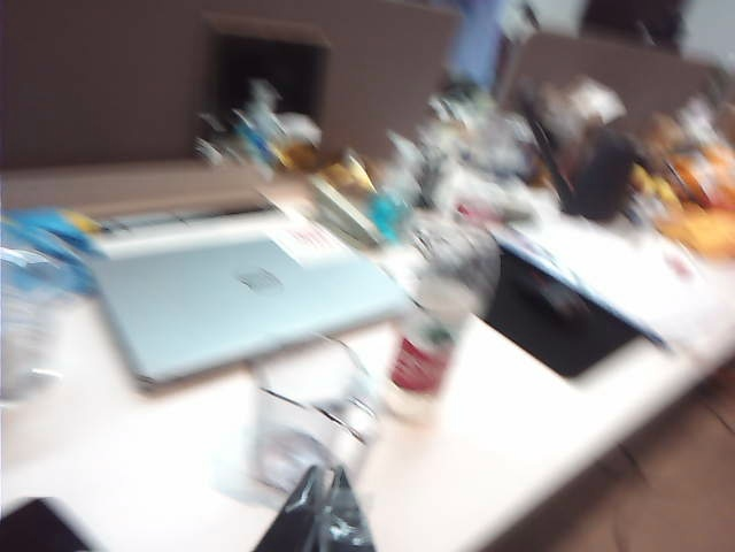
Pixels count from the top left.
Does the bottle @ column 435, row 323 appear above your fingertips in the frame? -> Yes
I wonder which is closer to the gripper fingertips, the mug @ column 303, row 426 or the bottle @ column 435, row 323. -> The mug
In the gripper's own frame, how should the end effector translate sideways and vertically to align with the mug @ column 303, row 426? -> Left: 1.7 inches, down: 7.1 inches
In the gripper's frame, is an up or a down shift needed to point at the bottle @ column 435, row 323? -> Down
